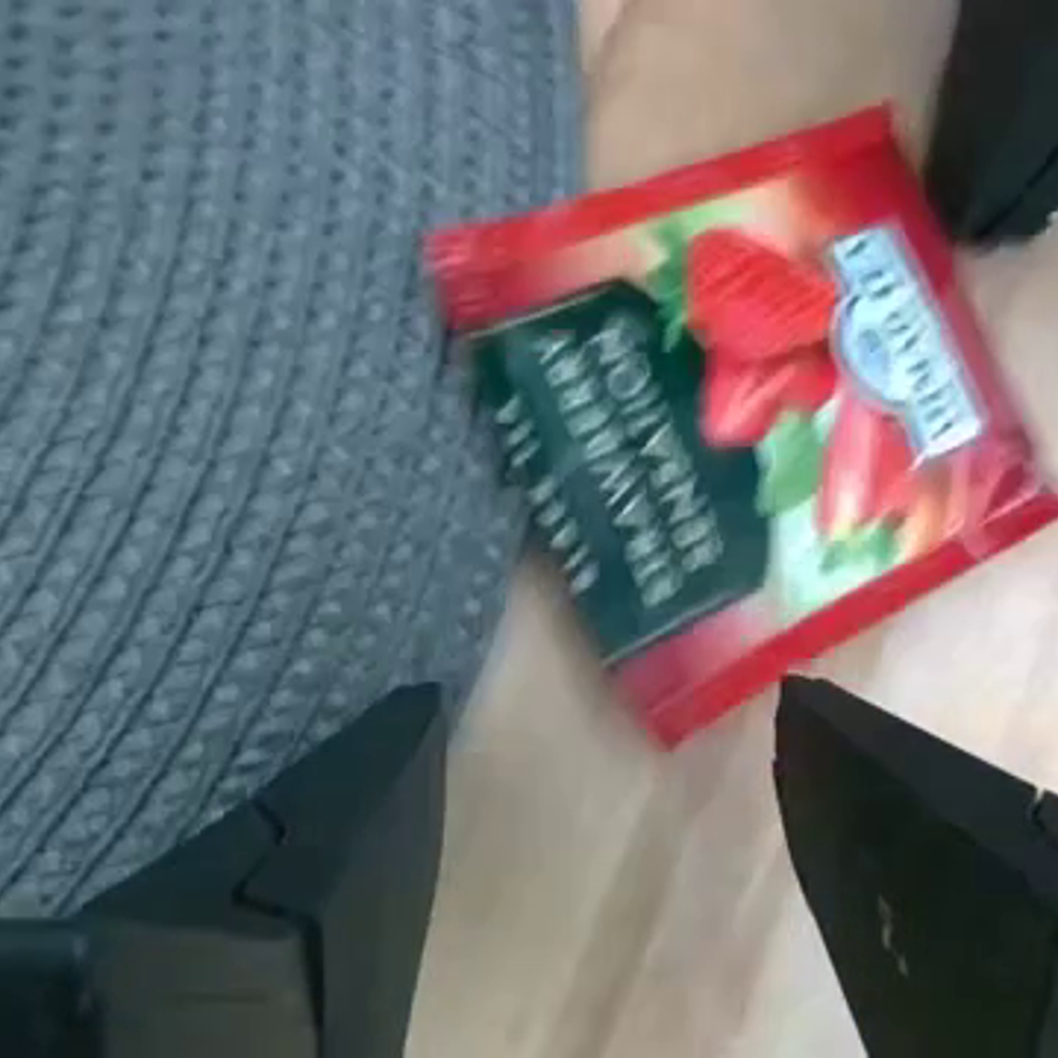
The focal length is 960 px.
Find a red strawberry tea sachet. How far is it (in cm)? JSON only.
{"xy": [771, 451], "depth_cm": 12.0}
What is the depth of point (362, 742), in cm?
8.7
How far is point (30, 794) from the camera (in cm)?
9.5
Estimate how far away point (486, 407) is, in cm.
11.2
